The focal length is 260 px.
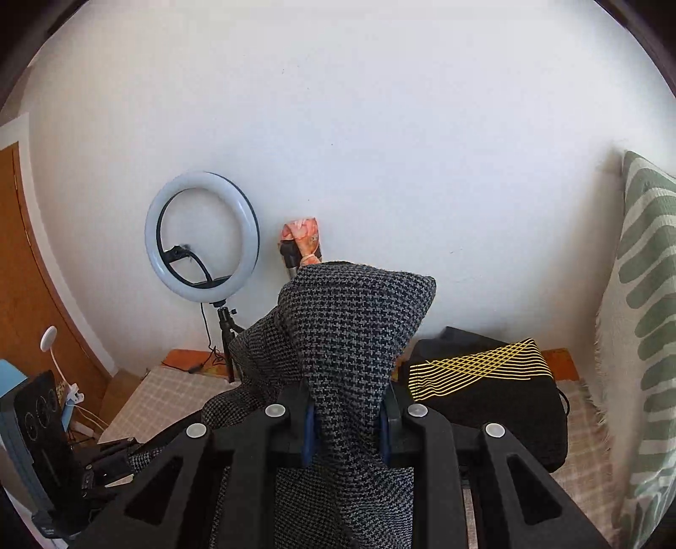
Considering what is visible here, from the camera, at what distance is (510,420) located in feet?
0.766

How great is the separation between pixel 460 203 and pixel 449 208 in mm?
18

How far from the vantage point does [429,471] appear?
0.052 meters

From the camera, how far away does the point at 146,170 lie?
16.70 inches

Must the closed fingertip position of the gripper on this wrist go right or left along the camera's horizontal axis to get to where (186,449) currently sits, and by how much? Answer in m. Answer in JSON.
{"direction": "left", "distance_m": 0.047}

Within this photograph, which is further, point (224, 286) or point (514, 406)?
point (224, 286)

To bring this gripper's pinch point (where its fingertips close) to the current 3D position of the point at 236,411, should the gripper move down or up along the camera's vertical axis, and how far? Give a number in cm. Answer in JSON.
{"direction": "down", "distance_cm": 3.7}

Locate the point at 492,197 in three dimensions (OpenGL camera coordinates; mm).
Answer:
(216, 135, -314)

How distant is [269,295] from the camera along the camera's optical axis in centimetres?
50.3

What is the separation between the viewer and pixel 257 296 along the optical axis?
51.3cm

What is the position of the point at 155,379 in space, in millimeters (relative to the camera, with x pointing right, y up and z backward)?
(-556, -263, -610)

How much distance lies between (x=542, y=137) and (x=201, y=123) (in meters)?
0.554

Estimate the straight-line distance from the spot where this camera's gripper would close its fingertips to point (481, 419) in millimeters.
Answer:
239

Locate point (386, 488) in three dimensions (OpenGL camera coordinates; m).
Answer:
(0.019, -0.082, -0.085)

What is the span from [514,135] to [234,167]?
1.450ft

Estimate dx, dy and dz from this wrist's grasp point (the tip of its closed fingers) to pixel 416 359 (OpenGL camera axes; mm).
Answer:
(118, -70, -265)

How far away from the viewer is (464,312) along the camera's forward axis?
0.414m

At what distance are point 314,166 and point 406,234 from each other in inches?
6.73

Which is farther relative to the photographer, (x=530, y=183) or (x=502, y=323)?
(x=502, y=323)

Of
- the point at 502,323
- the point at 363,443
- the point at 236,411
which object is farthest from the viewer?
the point at 502,323

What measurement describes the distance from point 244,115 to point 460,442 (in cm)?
46.7

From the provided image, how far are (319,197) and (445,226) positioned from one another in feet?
0.635

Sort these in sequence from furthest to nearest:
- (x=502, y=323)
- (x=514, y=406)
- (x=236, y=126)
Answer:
(x=502, y=323) > (x=236, y=126) > (x=514, y=406)

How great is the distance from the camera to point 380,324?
0.305ft

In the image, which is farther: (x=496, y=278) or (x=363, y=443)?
(x=496, y=278)

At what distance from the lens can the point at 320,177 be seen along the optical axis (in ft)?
1.203

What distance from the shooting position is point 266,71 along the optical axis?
28.6 cm
